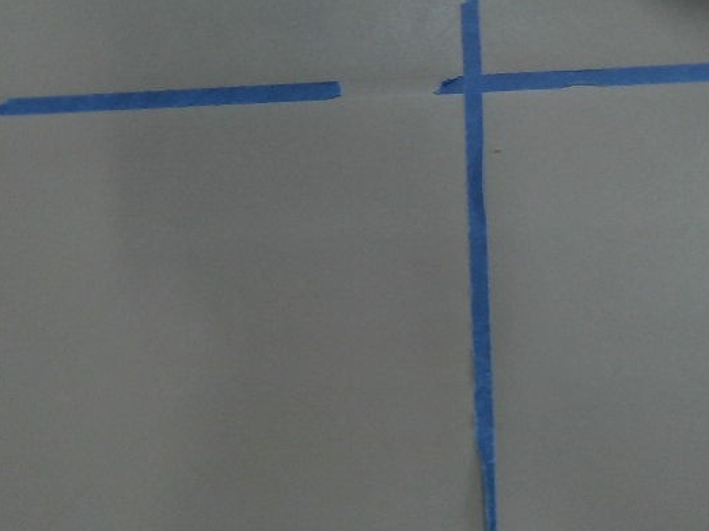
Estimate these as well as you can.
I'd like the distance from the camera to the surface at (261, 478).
Estimated at 33.4 cm.
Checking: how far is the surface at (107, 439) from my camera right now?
Estimated at 34.0 cm.
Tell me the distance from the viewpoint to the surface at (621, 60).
About 33.3 cm.
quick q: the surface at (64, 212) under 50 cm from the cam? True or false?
True.
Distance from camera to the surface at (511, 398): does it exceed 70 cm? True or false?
False.
